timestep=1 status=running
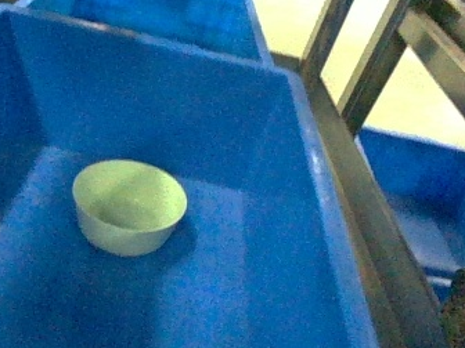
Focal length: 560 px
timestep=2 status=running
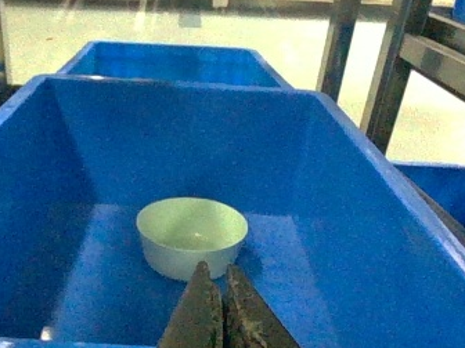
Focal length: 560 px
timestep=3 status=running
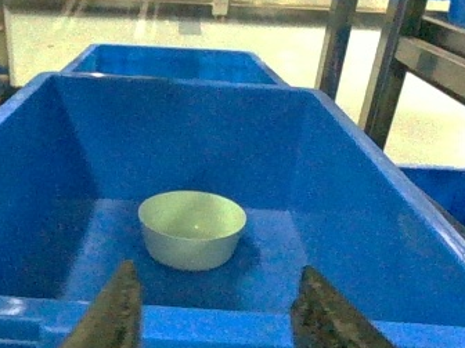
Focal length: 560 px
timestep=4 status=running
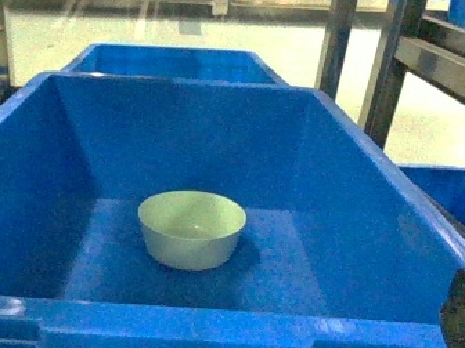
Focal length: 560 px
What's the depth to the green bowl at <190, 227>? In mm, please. 651 mm
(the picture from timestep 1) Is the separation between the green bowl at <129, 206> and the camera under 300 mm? no
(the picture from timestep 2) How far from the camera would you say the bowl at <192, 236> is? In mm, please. 637 mm
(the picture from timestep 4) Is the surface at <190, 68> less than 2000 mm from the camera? yes
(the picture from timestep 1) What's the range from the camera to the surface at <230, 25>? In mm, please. 967 mm
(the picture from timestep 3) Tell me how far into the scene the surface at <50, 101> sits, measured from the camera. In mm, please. 647 mm
